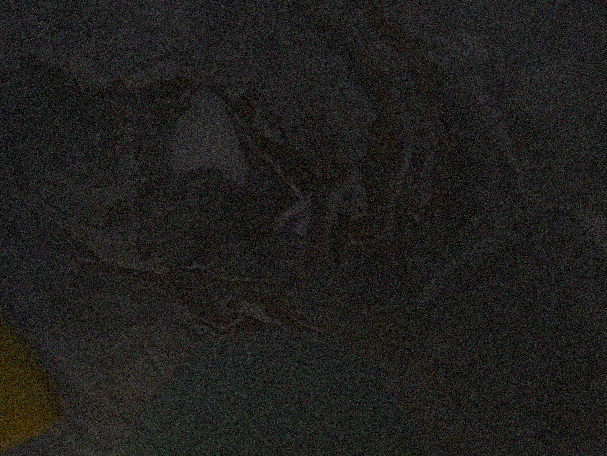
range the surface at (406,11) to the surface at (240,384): 3 inches
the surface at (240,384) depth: 3 inches
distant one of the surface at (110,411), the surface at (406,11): the surface at (110,411)
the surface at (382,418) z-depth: 3 inches
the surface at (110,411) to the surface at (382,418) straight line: 4 inches
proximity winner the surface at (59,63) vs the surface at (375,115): the surface at (375,115)
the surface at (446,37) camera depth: 4 inches
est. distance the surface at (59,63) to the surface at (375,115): 4 inches
